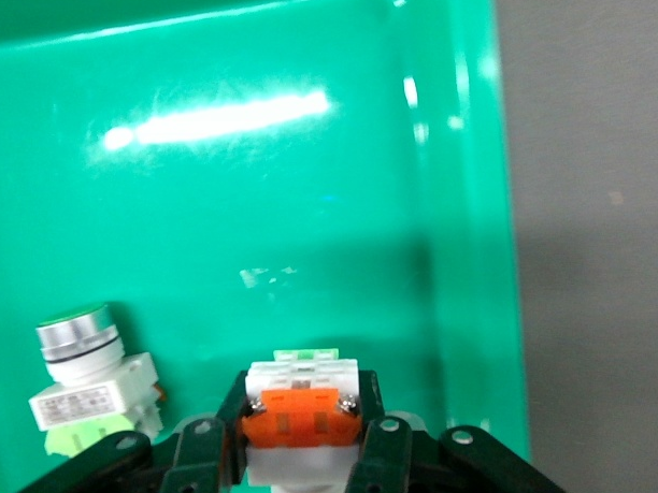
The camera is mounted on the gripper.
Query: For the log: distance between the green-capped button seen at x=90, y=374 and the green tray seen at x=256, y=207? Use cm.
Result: 9.4
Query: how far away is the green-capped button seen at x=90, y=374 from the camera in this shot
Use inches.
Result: 6.5
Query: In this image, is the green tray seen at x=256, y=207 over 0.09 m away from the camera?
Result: Yes.
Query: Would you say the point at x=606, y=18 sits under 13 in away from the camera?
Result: Yes.
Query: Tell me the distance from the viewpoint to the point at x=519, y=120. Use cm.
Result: 17.2
